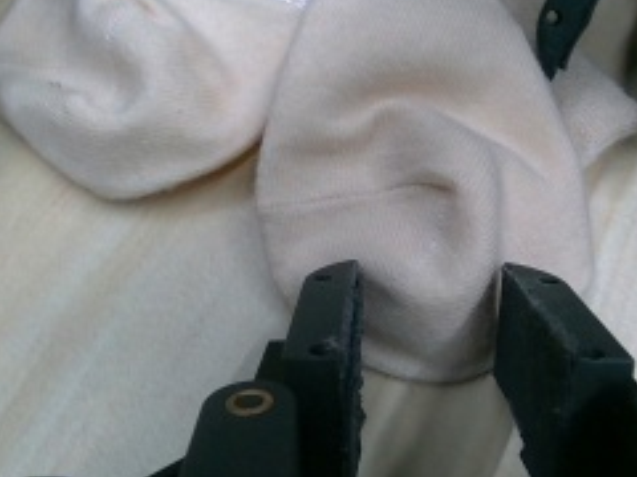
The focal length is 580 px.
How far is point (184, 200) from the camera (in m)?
0.126
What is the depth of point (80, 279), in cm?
11.8
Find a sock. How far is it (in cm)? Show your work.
Pixel: (420, 181)
Opposite edges: (255, 188), (571, 146)
Apparent size = √((571 − 255)² + (188 − 146)²) = 319 px
Actual size ≈ 5.7 cm
Depth = focal length × actual size ÷ apparent size = 580 × 5.7 ÷ 319 = 10.4 cm
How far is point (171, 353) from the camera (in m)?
0.113
